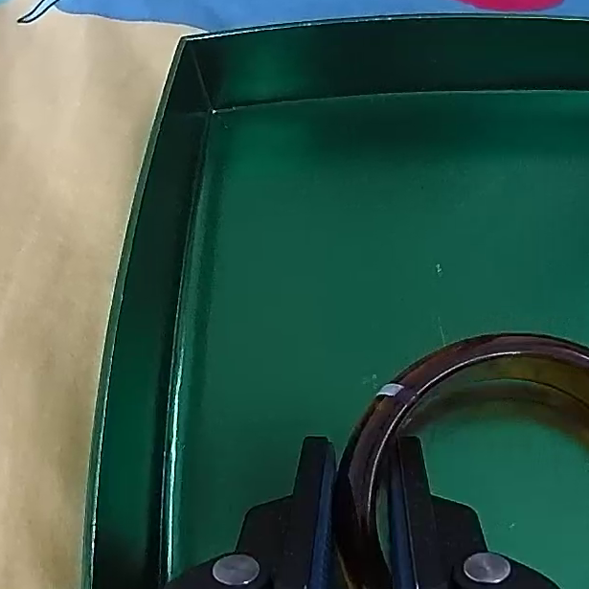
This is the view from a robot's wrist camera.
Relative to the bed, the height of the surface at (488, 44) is 1.9cm.
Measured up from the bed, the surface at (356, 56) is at 1.7cm.
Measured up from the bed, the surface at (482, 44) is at 1.9cm.
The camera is 12.7cm above the bed.
